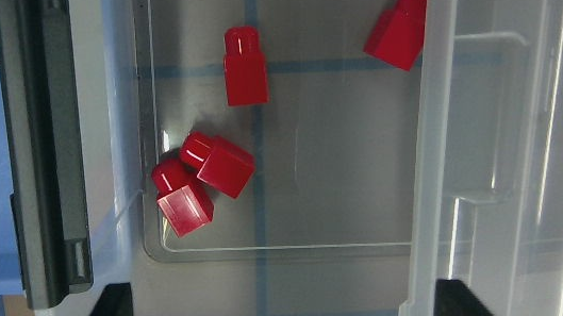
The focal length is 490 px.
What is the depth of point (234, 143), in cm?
41.7
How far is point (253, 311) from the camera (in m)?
0.454
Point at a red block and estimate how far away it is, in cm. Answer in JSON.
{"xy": [226, 167], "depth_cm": 38.3}
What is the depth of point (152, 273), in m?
0.442
